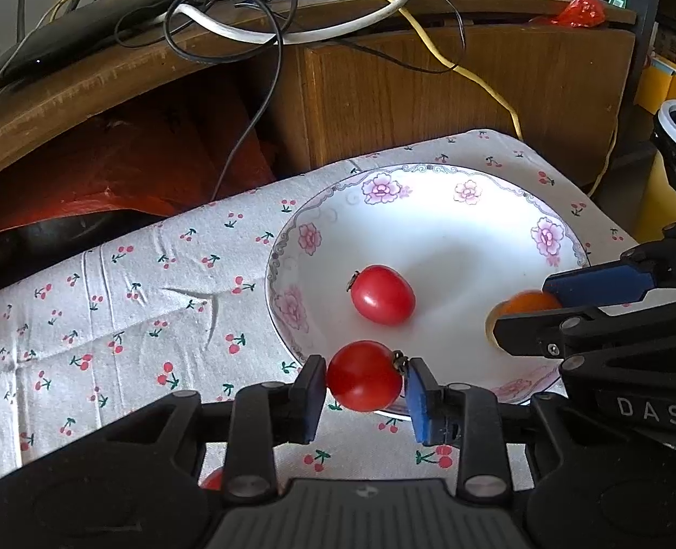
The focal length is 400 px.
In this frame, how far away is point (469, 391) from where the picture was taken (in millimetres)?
103

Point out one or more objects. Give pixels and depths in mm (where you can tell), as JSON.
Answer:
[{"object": "red bag", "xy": [109, 178], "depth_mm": 280}, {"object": "cherry-print cloth", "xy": [92, 308], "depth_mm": 247}, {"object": "white plate", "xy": [429, 221], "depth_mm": 267}, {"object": "small orange fruit", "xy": [526, 303]}]

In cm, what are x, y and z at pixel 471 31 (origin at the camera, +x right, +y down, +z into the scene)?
(11.0, -20.7, 28.4)

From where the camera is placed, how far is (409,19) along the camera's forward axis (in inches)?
9.93

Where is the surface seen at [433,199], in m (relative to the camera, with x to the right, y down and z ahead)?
(0.066, -0.052, 0.271)

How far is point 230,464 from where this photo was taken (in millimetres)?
67

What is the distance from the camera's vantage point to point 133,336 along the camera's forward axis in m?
0.232

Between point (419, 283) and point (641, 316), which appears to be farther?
point (419, 283)

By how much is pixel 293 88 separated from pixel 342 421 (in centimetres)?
26.4

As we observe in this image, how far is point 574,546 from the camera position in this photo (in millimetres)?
39

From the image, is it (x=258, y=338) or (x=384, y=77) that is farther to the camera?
(x=384, y=77)

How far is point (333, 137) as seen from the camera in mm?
308

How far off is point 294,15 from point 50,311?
0.269 metres

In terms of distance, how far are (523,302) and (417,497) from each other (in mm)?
135

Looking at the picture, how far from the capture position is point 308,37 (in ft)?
0.716

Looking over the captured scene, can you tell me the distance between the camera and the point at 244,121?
41.2 cm

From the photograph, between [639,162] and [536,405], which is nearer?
[536,405]

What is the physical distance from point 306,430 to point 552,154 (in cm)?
44.9
